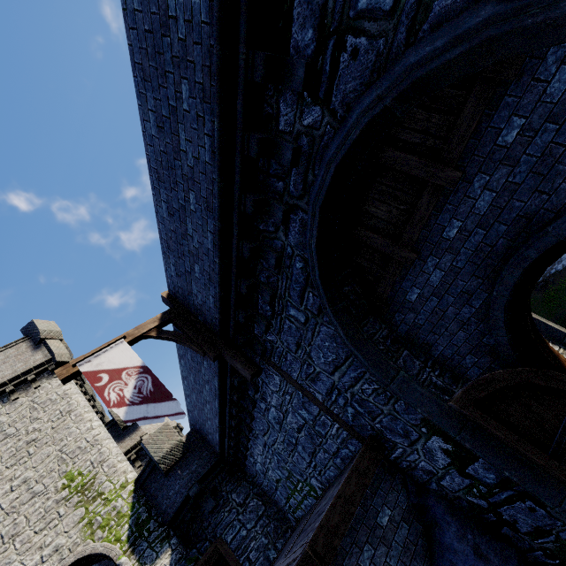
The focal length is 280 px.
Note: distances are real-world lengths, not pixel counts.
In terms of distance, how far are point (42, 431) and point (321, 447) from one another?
15.6 m

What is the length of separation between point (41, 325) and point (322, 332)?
21025 millimetres

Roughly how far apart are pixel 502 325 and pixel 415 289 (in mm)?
1374

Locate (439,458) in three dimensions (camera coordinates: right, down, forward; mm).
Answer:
(2885, 3245, 5230)

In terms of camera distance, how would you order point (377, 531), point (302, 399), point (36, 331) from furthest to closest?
point (36, 331)
point (302, 399)
point (377, 531)

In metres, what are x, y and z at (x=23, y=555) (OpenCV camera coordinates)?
(-10.48, 11.01, 11.42)

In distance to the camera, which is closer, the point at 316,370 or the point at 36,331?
the point at 316,370

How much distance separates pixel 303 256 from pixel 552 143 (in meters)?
3.55

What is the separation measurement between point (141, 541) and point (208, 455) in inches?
157

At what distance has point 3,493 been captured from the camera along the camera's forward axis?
1276 centimetres

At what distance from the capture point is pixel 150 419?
5.93 meters

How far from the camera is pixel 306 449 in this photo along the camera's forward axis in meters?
8.54

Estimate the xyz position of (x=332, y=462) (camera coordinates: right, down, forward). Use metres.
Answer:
(1.37, 5.01, 7.87)

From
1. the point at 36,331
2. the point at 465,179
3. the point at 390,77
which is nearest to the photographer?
the point at 390,77

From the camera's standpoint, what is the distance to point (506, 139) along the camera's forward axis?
3.51 m

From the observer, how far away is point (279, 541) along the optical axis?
40.2ft

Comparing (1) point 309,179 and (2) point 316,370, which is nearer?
(1) point 309,179

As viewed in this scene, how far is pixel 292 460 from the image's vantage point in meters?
9.58

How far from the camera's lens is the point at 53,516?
12.4 metres

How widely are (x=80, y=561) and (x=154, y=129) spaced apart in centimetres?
1695

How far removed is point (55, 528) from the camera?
12.1 m

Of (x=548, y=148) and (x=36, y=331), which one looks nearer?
(x=548, y=148)

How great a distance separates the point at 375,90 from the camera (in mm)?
3195
